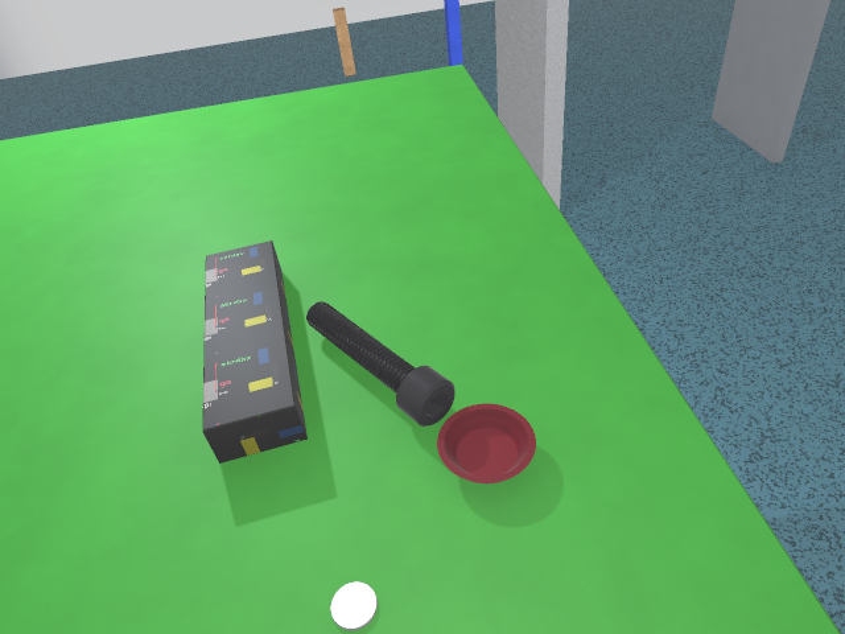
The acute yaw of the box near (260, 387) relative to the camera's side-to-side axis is 75°.
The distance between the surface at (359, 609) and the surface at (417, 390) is 116 millimetres.
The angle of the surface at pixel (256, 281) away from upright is 90°.
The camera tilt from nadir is 50°.
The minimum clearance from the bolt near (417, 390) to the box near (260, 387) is 14 millimetres.
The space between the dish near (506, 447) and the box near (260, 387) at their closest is 80 millimetres.
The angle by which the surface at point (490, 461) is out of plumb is 90°.
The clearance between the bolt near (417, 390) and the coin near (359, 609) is 92 millimetres.
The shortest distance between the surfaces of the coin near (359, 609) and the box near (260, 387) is 95 millimetres.
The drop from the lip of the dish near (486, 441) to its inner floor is 10 millimetres.
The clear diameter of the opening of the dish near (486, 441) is 46 millimetres.
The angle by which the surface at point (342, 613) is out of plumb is 90°.
